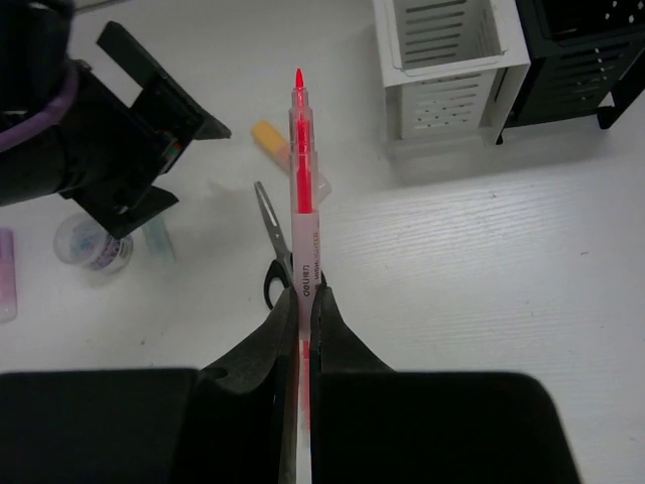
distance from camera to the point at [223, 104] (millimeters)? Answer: Roughly 491 mm from the viewpoint.
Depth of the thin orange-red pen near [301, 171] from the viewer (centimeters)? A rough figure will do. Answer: I'd say 13 cm.
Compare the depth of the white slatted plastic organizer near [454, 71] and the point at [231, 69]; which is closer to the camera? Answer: the white slatted plastic organizer near [454, 71]
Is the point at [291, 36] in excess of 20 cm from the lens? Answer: Yes.
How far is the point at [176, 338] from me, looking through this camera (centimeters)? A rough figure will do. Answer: Its depth is about 42 cm.
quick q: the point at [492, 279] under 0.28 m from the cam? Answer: No.
